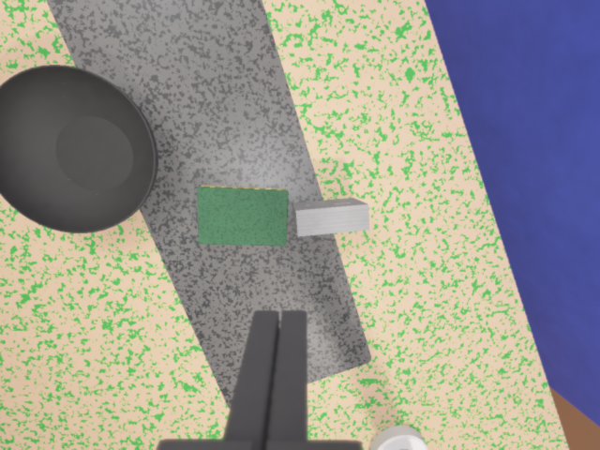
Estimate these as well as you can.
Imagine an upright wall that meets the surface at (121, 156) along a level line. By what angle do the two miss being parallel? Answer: 90 degrees
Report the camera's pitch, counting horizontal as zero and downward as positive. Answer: 77 degrees
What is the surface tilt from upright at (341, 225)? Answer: 90 degrees
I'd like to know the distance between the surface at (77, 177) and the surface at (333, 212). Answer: 311 mm
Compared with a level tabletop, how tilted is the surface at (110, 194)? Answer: 24 degrees
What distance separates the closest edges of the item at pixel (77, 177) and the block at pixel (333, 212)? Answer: 159 mm
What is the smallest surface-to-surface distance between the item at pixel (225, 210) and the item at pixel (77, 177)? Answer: 46 mm
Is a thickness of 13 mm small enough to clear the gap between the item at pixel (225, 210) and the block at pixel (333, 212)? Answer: no
